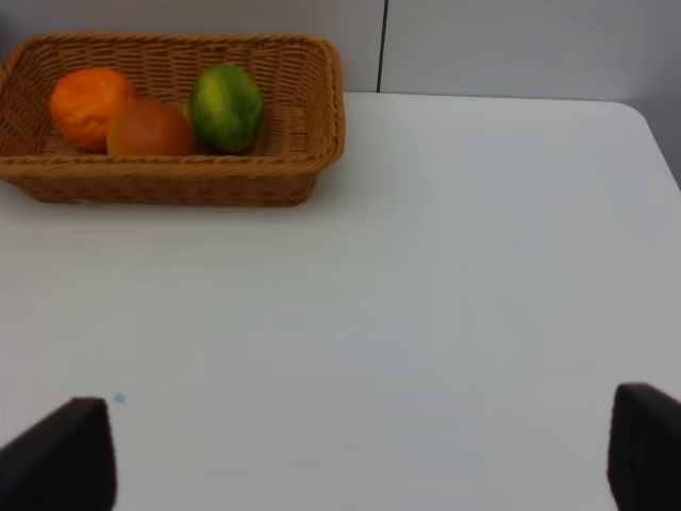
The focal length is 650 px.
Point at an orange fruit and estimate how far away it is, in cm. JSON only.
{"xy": [86, 100], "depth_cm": 52.7}
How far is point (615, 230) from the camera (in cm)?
53.9
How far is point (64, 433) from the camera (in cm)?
9.7
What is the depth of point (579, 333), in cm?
46.6
